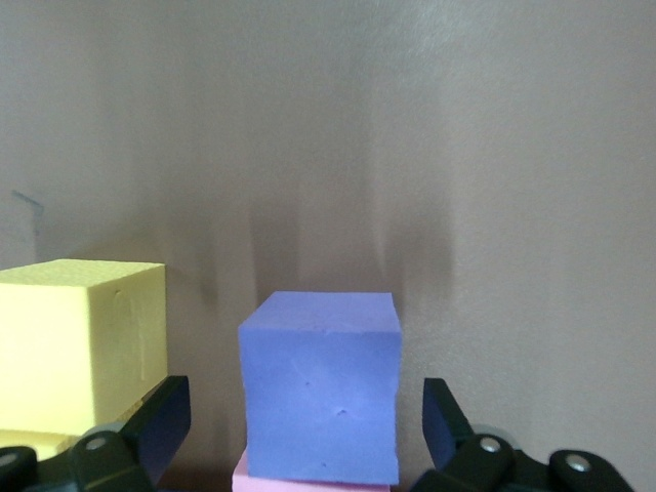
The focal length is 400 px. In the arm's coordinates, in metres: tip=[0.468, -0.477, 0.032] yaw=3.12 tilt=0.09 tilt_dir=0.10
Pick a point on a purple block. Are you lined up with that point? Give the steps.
Purple block: at (320, 384)
Going straight down, the gripper lands at: (306, 400)
Offset right in the picture ~ 0.009 m
Offset up in the picture ~ 0.017 m
Picture right, in the arm's axes = (cos(yaw), sin(yaw)) = (cos(3.12), sin(3.12)) = (-1.000, 0.022)
Picture up, in the arm's axes = (-sin(yaw), cos(yaw)) = (-0.022, -1.000)
Move = offset right * picture right + offset up * picture up = 0.009 * (-1.000, 0.022) + 0.017 * (-0.022, -1.000) = (-0.009, -0.017) m
Goal = tip + move = (0.468, -0.477) + (-0.009, -0.017) = (0.459, -0.494) m
Distance to move = sqrt((-0.009)**2 + (-0.017)**2) = 0.019 m
Lined up (within 0.02 m)? 0.019 < 0.02, so yes
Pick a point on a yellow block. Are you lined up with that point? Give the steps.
Yellow block: at (80, 343)
Going straight down, the gripper lands at: (306, 400)
Offset right in the picture ~ -0.086 m
Offset up in the picture ~ 0.028 m
Picture right, in the arm's axes = (cos(yaw), sin(yaw)) = (cos(3.12), sin(3.12)) = (-1.000, 0.022)
Picture up, in the arm's axes = (-sin(yaw), cos(yaw)) = (-0.022, -1.000)
Move = offset right * picture right + offset up * picture up = -0.086 * (-1.000, 0.022) + 0.028 * (-0.022, -1.000) = (0.085, -0.030) m
Goal = tip + move = (0.468, -0.477) + (0.085, -0.030) = (0.553, -0.507) m
Distance to move = sqrt(0.085**2 + (-0.030)**2) = 0.090 m
Lined up (within 0.02 m)? 0.090 >= 0.02, so no
